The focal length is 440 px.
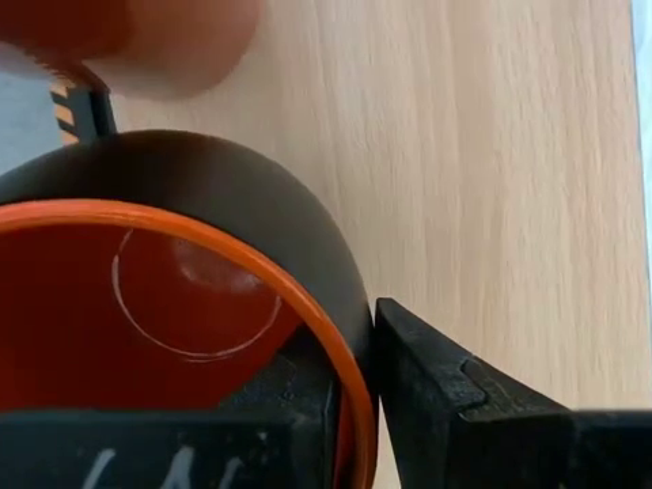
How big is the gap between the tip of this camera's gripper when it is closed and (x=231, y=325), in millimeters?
50

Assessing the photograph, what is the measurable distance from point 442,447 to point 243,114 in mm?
133

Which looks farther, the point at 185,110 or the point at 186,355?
the point at 185,110

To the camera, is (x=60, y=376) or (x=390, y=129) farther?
(x=390, y=129)

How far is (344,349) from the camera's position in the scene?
0.217 feet

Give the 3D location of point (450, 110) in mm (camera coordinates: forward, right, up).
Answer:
(161, 45, 49)

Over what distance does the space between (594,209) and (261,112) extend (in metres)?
0.128

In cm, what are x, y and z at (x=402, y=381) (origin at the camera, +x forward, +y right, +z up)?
(8.2, 1.4, -2.6)

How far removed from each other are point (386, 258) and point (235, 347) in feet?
0.211

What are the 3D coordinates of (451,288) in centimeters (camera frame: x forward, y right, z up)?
(16.7, 4.8, -1.7)

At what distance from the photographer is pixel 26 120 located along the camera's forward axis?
0.612 feet

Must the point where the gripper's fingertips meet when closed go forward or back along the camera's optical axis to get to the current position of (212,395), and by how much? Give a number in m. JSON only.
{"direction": "forward", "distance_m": 0.025}

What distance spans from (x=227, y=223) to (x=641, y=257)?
165 mm

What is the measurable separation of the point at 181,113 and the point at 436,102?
0.307ft

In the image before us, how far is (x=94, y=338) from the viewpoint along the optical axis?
129 millimetres

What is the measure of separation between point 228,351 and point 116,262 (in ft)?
0.145

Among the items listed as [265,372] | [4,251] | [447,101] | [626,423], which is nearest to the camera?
[626,423]

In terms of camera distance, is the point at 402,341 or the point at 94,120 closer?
the point at 402,341

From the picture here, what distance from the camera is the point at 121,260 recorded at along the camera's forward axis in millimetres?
133

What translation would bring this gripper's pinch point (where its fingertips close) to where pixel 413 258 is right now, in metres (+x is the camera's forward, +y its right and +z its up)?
(0.057, 0.024, 0.015)

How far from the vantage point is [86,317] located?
128 millimetres

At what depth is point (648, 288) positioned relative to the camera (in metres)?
0.165

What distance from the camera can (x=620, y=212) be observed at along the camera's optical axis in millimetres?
162

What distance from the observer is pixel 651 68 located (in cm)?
20.0

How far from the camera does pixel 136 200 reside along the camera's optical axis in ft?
0.206

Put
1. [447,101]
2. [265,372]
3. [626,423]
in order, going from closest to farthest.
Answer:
[626,423]
[265,372]
[447,101]

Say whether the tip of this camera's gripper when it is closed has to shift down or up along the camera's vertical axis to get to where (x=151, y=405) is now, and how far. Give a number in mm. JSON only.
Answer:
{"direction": "down", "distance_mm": 28}
